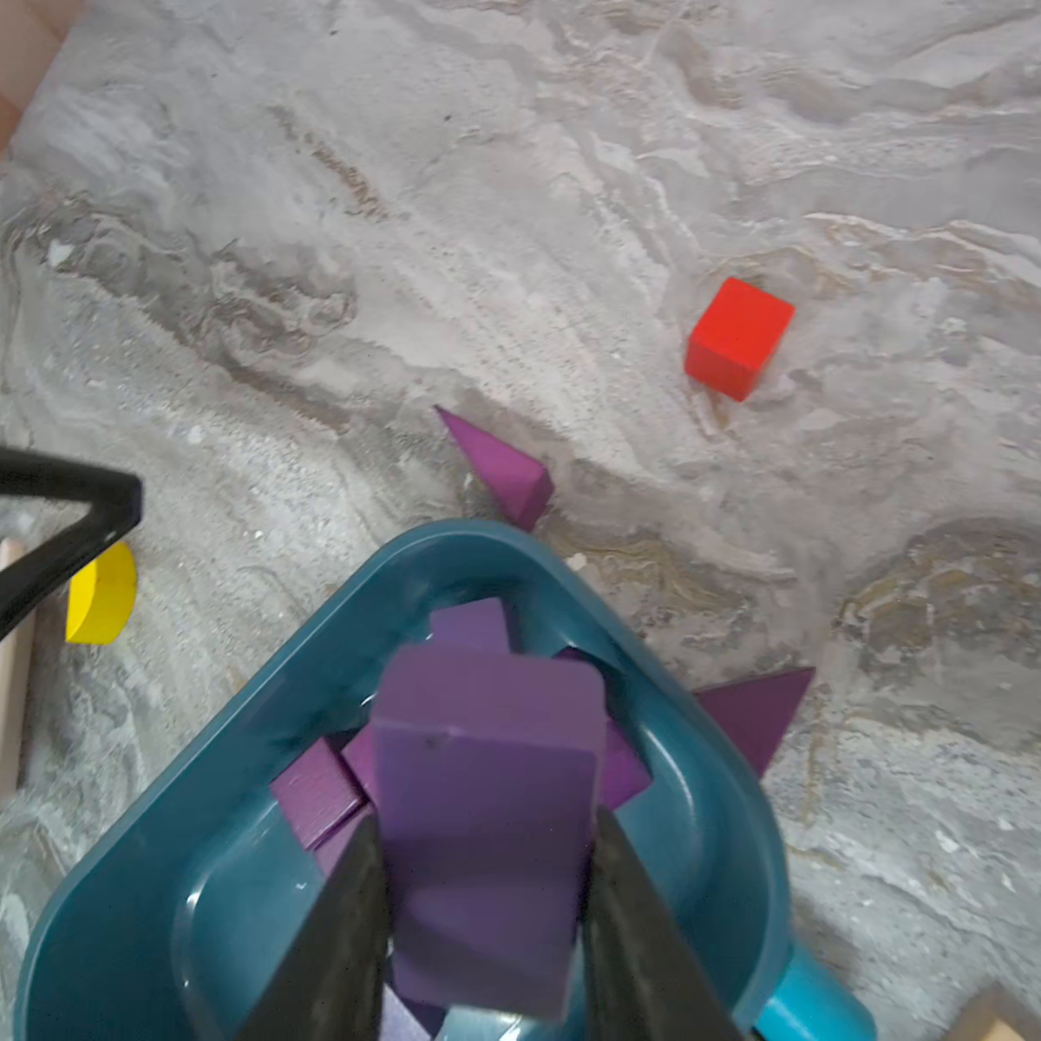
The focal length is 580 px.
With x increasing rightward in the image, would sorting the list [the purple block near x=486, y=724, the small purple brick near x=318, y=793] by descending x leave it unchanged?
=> yes
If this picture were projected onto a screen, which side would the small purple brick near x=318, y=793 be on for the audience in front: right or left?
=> left
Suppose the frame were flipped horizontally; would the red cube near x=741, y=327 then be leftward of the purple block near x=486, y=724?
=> yes
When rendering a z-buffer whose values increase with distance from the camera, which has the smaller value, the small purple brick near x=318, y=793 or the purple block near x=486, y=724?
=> the purple block
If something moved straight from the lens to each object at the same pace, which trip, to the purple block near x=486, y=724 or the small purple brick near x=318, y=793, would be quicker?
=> the purple block
